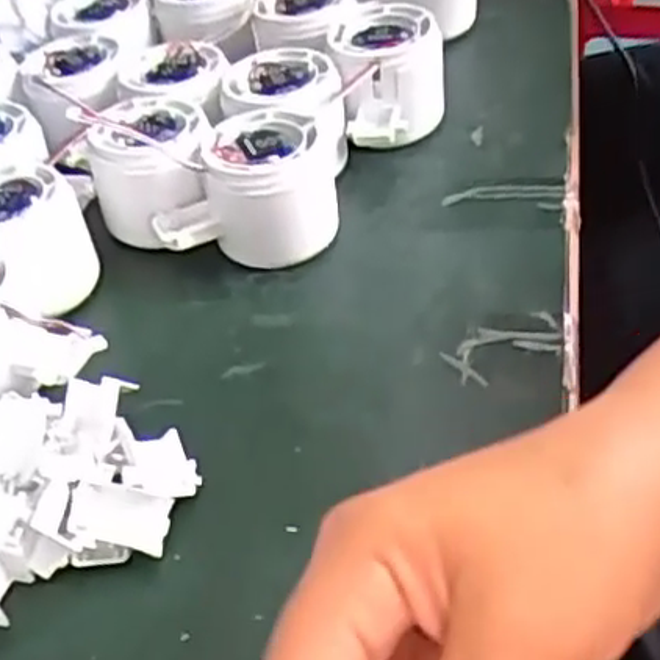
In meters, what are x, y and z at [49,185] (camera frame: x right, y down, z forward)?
(-0.122, -0.062, 0.426)

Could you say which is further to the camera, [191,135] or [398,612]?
[191,135]

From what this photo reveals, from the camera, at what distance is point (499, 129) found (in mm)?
520

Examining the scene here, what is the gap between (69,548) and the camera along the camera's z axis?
32.1cm

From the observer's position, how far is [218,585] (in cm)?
31.8

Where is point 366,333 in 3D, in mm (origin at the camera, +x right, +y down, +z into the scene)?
(16, 2, 410)

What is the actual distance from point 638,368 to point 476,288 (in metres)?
0.165

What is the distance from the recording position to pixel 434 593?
20.6 cm

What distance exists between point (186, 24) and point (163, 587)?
35.7cm

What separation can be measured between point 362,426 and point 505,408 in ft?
0.185

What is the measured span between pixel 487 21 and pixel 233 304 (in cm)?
30.5

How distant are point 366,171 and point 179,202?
11.4 centimetres

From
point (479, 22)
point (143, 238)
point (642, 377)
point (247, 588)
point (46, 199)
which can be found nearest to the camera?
point (642, 377)

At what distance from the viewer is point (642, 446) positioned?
0.748 feet

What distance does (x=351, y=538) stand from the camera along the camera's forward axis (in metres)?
0.213

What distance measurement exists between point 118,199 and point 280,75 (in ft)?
0.332

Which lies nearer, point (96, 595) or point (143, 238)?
point (96, 595)

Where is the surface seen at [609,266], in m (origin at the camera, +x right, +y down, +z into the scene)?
(0.268, -0.058, 0.941)

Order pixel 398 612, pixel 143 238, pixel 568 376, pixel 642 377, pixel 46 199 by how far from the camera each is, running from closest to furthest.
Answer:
1. pixel 398 612
2. pixel 642 377
3. pixel 568 376
4. pixel 46 199
5. pixel 143 238

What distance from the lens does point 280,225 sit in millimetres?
440

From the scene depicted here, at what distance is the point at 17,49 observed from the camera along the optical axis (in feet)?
1.860

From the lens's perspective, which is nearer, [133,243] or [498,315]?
[498,315]

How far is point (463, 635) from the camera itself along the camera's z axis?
199mm
